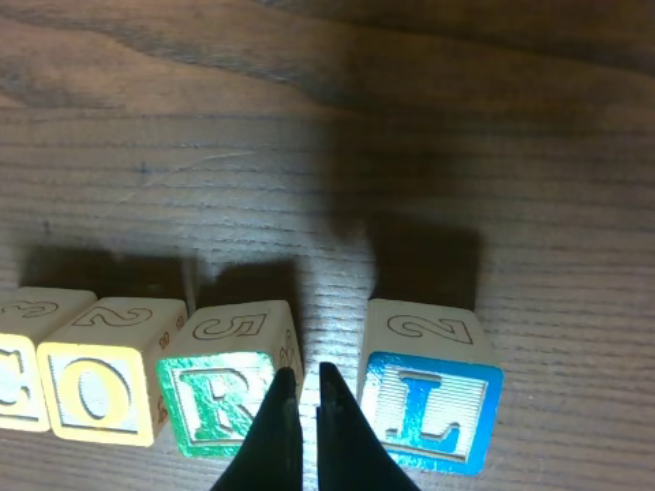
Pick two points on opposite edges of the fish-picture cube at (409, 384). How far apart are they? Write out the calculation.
Real span ~ 3.1 cm
Opposite edges: (360, 378), (499, 396)
Span in the image = sqrt((499 - 360)**2 + (396 - 378)**2) = 140 px
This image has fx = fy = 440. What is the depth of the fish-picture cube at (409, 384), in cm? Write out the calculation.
Depth = focal length * real span / span in the image = 440 * 3.1 / 140 = 9.7 cm
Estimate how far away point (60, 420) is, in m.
0.118
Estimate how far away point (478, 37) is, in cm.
10.6
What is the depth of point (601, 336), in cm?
12.1
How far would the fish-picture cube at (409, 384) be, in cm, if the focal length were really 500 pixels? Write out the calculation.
Depth = focal length * real span / span in the image = 500 * 3.1 / 140 = 11.1 cm
